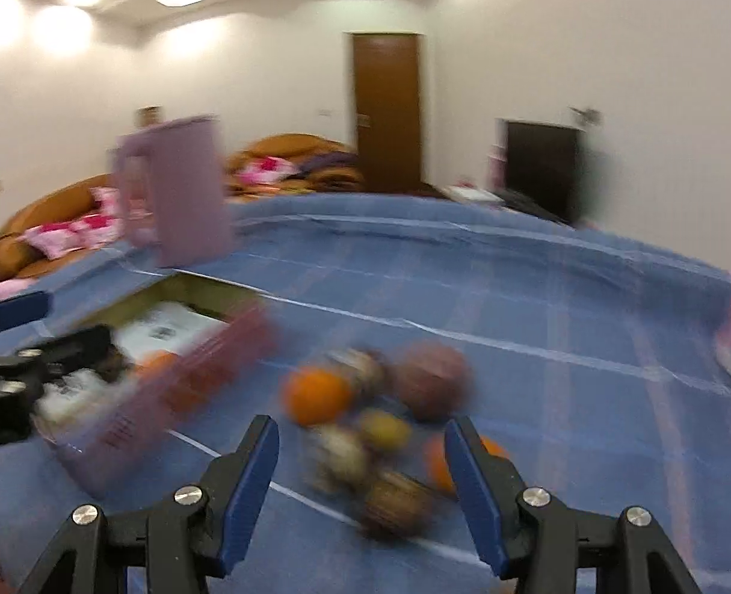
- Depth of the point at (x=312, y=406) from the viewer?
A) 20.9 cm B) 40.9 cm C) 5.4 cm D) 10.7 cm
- A)
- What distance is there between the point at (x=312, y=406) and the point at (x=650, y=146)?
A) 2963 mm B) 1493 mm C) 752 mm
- B)
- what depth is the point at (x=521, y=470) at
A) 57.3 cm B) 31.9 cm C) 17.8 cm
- C)
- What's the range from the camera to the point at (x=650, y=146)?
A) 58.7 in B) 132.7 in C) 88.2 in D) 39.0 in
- D)
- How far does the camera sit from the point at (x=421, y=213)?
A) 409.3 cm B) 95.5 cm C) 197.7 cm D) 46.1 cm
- D)
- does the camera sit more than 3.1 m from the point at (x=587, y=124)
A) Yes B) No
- B)
